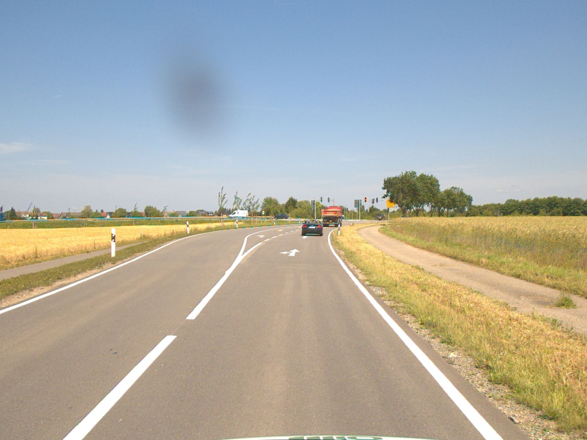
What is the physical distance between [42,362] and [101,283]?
7034mm

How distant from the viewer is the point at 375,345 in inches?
277

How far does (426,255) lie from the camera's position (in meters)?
26.5

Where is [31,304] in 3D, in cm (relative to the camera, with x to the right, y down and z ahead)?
(-434, 133, 992)

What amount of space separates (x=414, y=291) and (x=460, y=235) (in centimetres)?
2071

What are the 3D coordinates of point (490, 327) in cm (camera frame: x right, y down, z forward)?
(270, 141, 810)

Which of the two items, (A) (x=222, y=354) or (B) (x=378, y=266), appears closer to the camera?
(A) (x=222, y=354)

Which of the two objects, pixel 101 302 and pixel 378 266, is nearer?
pixel 101 302

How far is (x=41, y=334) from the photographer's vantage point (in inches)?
301

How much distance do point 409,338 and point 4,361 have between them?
464cm

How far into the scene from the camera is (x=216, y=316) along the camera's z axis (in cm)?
898

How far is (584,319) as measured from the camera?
33.3ft

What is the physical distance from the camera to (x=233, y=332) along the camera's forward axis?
7.67 m

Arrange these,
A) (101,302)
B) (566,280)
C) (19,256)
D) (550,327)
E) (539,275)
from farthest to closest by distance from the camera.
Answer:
(19,256), (539,275), (566,280), (101,302), (550,327)

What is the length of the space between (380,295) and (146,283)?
5.27 metres

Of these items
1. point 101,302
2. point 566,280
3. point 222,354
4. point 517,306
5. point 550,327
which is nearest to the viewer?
point 222,354

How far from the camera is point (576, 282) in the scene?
14.4 metres

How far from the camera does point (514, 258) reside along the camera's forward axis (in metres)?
19.6

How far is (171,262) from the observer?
1900 centimetres

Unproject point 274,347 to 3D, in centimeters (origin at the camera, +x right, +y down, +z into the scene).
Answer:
(-22, 143, 700)

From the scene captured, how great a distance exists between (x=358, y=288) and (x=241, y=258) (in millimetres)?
9370

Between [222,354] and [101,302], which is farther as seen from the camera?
[101,302]

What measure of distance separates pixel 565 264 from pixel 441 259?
644 centimetres
